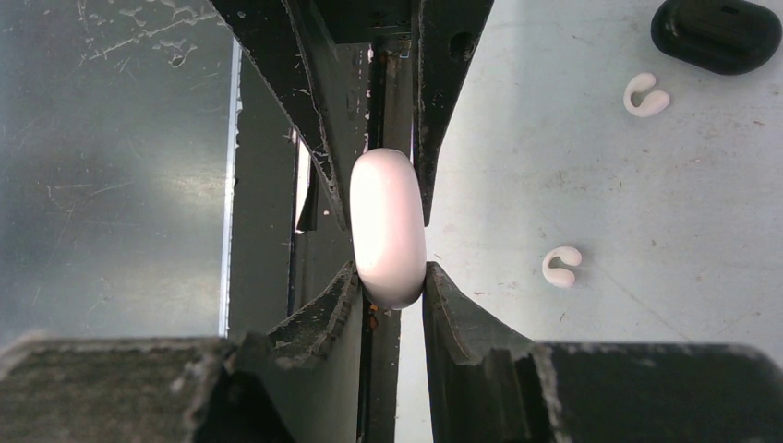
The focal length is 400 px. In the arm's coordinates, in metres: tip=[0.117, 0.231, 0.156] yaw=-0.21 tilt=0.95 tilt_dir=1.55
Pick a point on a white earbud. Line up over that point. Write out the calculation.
White earbud: pixel (656, 101)
Going straight down, the gripper lands at: (450, 254)
Gap right in the picture ~ 0.134 m
Gap up in the picture ~ 0.095 m
Picture right, in the arm's axes = (cos(yaw), sin(yaw)) = (cos(-0.21), sin(-0.21)) = (0.978, -0.208)
Picture up, in the arm's axes = (-sin(yaw), cos(yaw)) = (0.208, 0.978)
Move = gap right * picture right + gap up * picture up = 0.134 * (0.978, -0.208) + 0.095 * (0.208, 0.978) = (0.151, 0.065) m
New position = tip + move = (0.117, 0.231) + (0.151, 0.065) = (0.268, 0.296) m
Distance to move = sqrt(0.151**2 + 0.065**2) = 0.164 m
Already lined up (within 0.02 m)? 0.164 >= 0.02, so no
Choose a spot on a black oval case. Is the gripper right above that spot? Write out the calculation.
Black oval case: pixel (718, 34)
Going straight down, the gripper lands at: (450, 254)
Gap right in the picture ~ 0.163 m
Gap up in the picture ~ 0.127 m
Picture right, in the arm's axes = (cos(yaw), sin(yaw)) = (cos(-0.21), sin(-0.21)) = (0.978, -0.208)
Picture up, in the arm's axes = (-sin(yaw), cos(yaw)) = (0.208, 0.978)
Move = gap right * picture right + gap up * picture up = 0.163 * (0.978, -0.208) + 0.127 * (0.208, 0.978) = (0.186, 0.090) m
New position = tip + move = (0.117, 0.231) + (0.186, 0.090) = (0.303, 0.321) m
Distance to move = sqrt(0.186**2 + 0.090**2) = 0.207 m
Lined up (within 0.02 m)? 0.207 >= 0.02, so no
